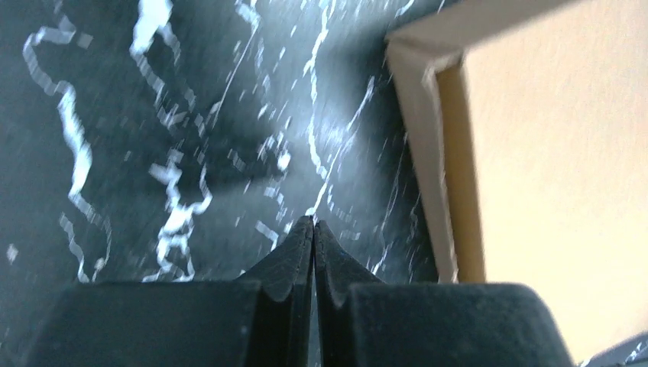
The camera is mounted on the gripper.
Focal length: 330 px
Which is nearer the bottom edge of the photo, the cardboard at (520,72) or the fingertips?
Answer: the fingertips
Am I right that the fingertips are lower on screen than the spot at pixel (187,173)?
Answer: yes
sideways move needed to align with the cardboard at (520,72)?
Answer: right: 7.2 cm
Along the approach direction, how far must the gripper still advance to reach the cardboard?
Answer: 2.0 cm
